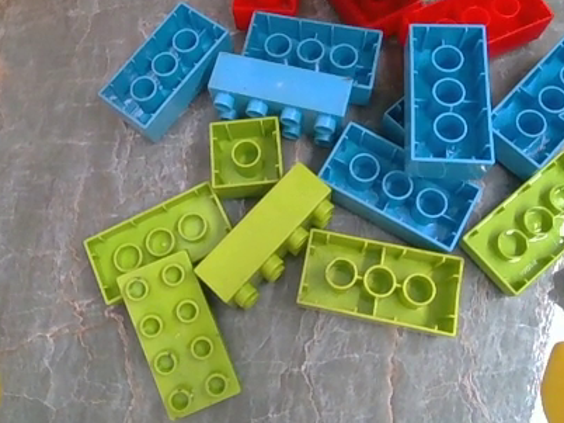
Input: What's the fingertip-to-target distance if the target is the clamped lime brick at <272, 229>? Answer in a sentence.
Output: Distance from the claw tips to the clamped lime brick at <272, 229> is estimated at 13.4 centimeters.
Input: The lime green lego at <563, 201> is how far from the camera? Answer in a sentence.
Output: From the lens, the lime green lego at <563, 201> is about 24.3 centimeters away.
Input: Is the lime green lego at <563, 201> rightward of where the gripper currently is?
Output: yes
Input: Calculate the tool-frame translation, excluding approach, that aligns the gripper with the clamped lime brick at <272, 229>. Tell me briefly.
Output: Move 0.2 centimeters right and 5.3 centimeters down.
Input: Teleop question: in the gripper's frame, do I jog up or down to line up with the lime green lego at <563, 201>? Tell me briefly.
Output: It's down in the gripper's frame.
